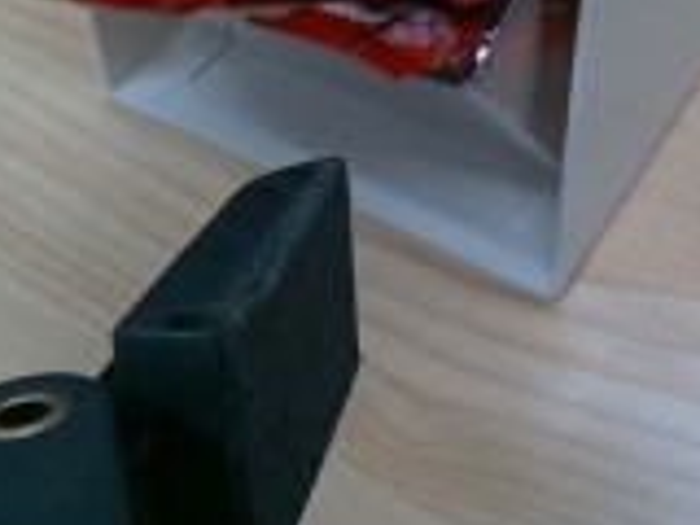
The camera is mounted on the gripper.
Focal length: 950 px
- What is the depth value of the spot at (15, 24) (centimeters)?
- That's 29.7 cm.
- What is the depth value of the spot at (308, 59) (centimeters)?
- That's 26.2 cm.
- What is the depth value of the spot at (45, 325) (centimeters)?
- That's 23.0 cm.
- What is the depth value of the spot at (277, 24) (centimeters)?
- That's 13.8 cm.
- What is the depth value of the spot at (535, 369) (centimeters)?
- That's 19.6 cm.
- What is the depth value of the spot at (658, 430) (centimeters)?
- That's 18.3 cm.
